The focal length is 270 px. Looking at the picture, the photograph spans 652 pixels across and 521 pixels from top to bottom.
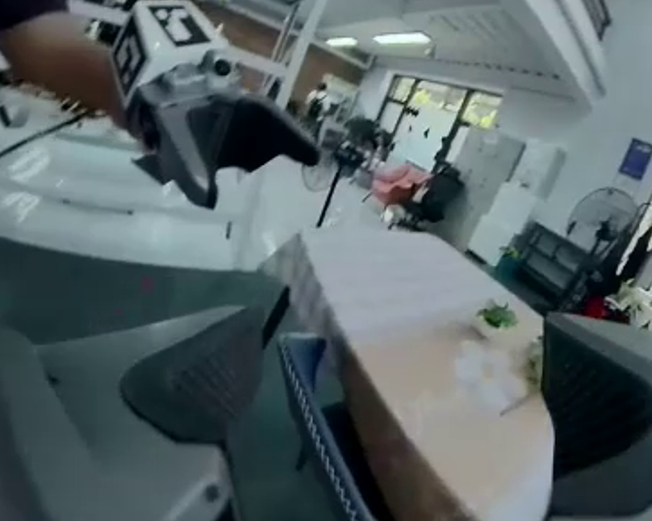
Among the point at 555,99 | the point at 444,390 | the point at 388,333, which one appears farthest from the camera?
the point at 555,99

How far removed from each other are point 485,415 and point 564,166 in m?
3.616

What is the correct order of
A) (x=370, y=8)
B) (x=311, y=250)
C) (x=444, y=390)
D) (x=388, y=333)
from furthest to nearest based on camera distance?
(x=370, y=8)
(x=311, y=250)
(x=388, y=333)
(x=444, y=390)

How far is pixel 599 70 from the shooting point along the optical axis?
145.9 centimetres

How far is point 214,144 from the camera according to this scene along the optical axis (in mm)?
248

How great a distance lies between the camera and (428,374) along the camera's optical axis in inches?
19.64

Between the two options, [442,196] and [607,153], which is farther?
[442,196]

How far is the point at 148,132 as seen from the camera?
0.642 feet

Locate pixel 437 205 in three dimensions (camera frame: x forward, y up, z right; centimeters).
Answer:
(365.7, 76.8, 162.2)

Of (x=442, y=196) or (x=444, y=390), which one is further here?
(x=442, y=196)

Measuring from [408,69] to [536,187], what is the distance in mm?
4011

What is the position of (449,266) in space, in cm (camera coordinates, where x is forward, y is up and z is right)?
(93.2, -3.8, 44.9)

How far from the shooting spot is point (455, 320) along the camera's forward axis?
0.663 m

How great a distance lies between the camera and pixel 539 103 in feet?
8.302

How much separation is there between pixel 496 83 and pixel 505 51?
2.940ft

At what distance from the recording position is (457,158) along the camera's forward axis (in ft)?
11.636

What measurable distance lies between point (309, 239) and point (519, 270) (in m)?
3.247

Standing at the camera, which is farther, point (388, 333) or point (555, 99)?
point (555, 99)

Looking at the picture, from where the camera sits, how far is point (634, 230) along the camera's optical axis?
1667mm

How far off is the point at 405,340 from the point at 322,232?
17.22 inches

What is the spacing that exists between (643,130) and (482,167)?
7.204 ft

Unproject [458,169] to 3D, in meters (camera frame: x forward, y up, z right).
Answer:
(3.529, 1.321, 1.980)

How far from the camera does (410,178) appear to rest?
4.134 m
